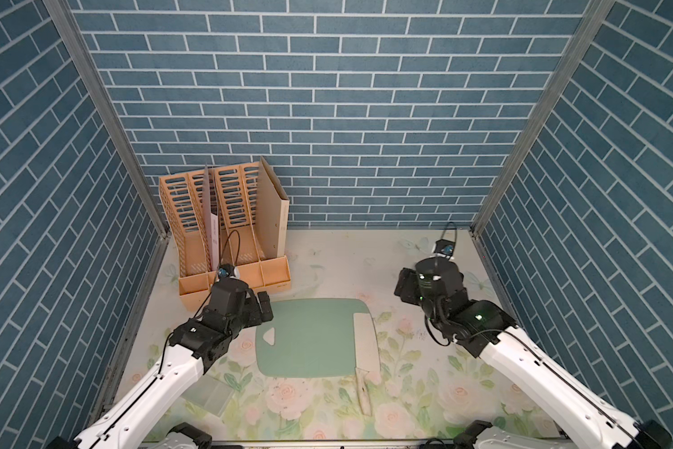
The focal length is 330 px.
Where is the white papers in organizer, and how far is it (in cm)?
(211, 221), 86.1 cm
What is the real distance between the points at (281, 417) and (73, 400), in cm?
50.2
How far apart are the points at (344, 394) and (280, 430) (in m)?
0.184
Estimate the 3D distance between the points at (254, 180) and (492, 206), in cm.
84.6
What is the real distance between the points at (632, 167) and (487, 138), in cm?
38.8
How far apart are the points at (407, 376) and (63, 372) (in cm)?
84.1
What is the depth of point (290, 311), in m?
1.017
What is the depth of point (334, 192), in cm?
114.5
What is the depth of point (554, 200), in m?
0.885
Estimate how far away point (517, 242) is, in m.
1.049
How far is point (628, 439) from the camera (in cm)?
39.8
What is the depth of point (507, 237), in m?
1.101
